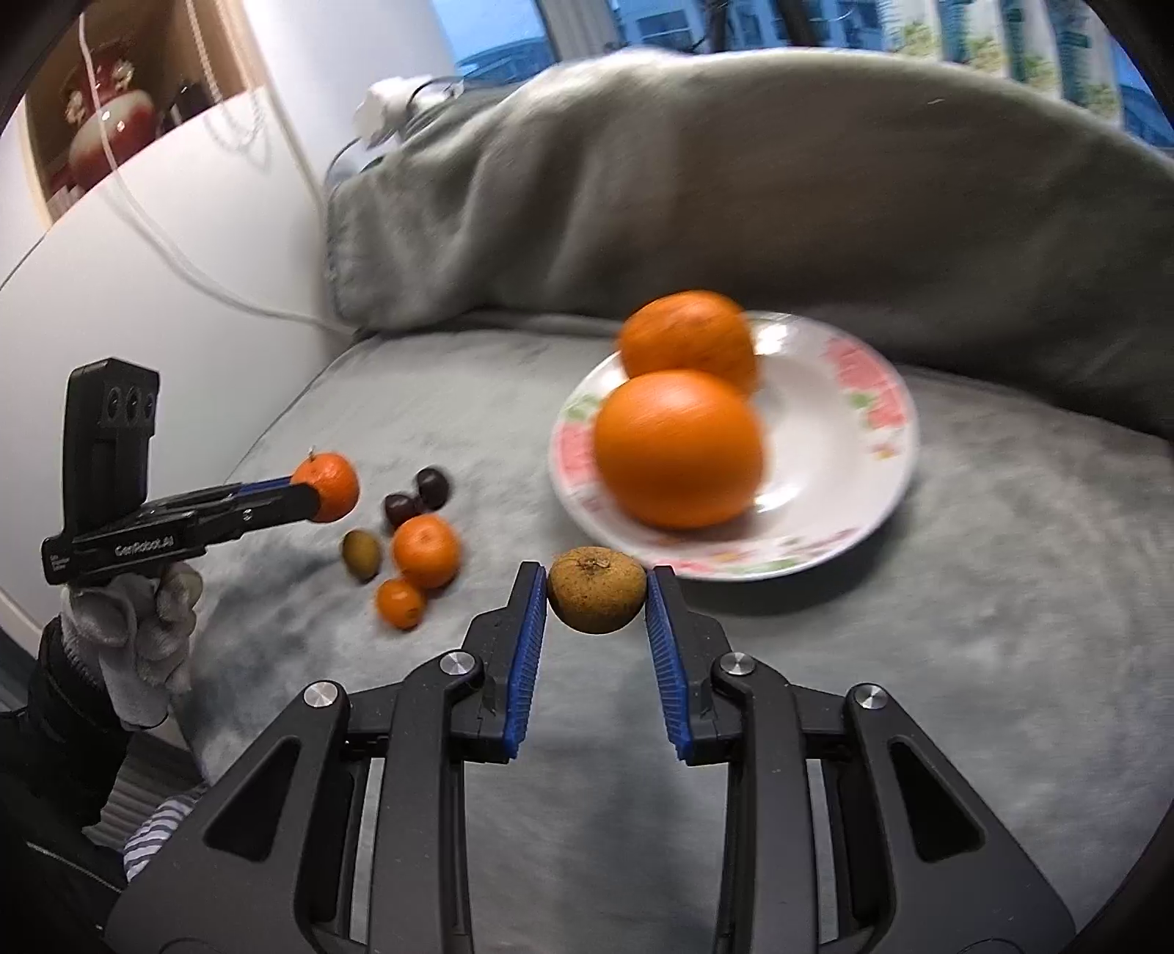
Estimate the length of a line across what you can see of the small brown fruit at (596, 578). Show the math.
Actual size ≈ 2.5 cm
Endpoints: (596, 547), (596, 635)
Size in the image = 635 − 547 = 88 px
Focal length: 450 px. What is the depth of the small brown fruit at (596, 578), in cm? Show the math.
Distance from the camera = focal length × actual size / size in the image = 450 × 2.5 / 88 = 12.8 cm
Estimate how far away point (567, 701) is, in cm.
16.3
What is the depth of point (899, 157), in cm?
15.2
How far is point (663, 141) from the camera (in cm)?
20.9
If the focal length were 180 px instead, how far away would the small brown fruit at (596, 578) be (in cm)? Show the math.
Distance from the camera = focal length × actual size / size in the image = 180 × 2.5 / 88 = 5.1 cm
